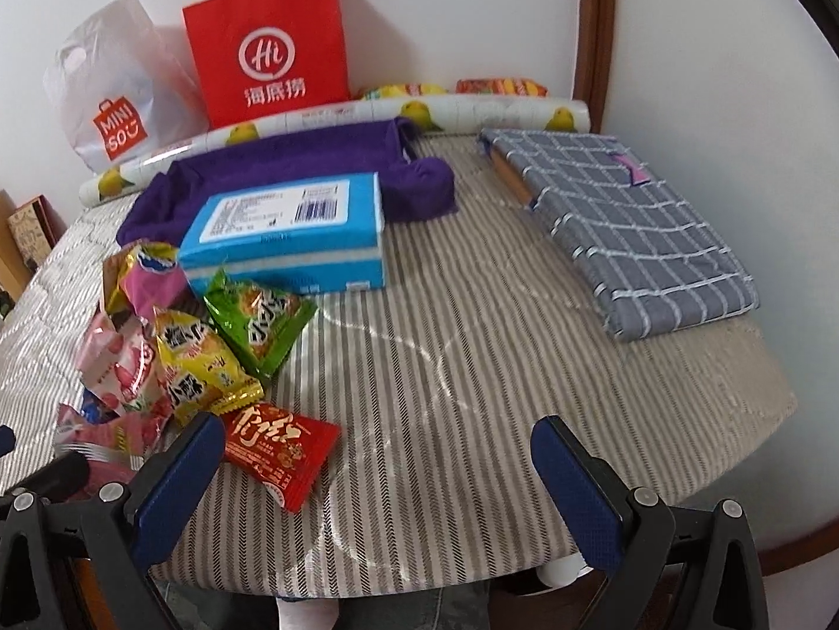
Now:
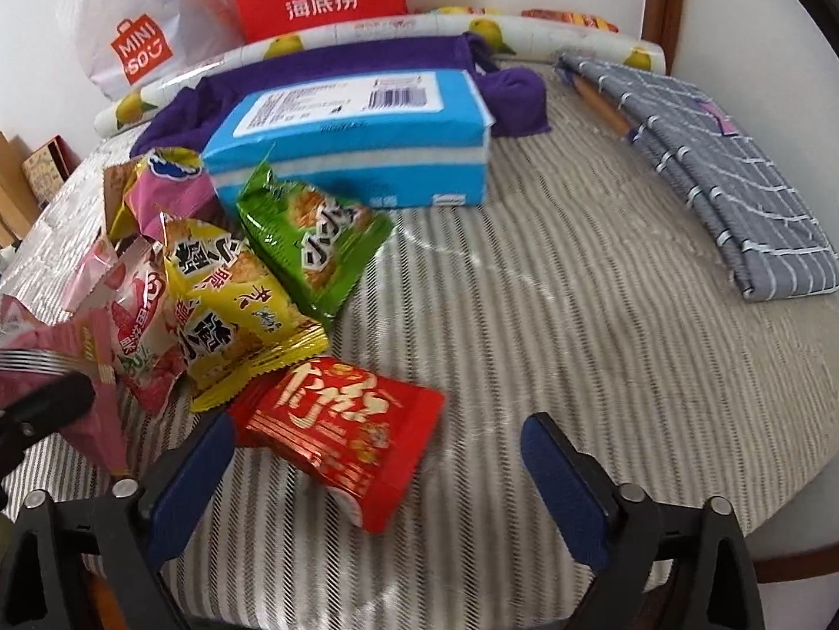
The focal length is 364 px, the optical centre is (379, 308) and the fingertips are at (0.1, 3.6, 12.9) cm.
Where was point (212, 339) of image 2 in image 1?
[190, 391]
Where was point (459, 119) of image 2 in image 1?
[358, 228]
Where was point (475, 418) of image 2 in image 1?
[364, 443]
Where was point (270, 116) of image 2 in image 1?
[226, 225]
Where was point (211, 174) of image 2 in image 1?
[184, 269]
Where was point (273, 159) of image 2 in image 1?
[228, 260]
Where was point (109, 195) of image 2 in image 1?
[106, 278]
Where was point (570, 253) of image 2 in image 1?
[448, 321]
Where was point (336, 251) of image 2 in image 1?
[272, 331]
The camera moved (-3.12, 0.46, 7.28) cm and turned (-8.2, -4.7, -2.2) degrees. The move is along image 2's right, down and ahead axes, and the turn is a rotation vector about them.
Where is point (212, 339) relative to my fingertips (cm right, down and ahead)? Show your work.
Same point in image 1: (190, 391)
Lens distortion: too large to triangulate
Estimated depth ≈ 13.2 cm
Right of the camera ≈ -6.6 cm
Down from the camera ≈ 1.2 cm
From the fingertips = (right, down, depth) − fingertips = (-6.6, 1.2, 13.2) − (0.1, 3.6, 12.9) = (-6.7, -2.4, 0.3) cm
Between the fingers? no
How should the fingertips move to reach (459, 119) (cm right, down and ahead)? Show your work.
Same point in image 1: (358, 228)
Lens distortion: too large to triangulate
Estimated depth ≈ 15.4 cm
Right of the camera ≈ 3.8 cm
Down from the camera ≈ -9.1 cm
From the fingertips = (right, down, depth) − fingertips = (3.8, -9.1, 15.4) − (0.1, 3.6, 12.9) = (3.7, -12.7, 2.5) cm
Between the fingers? no
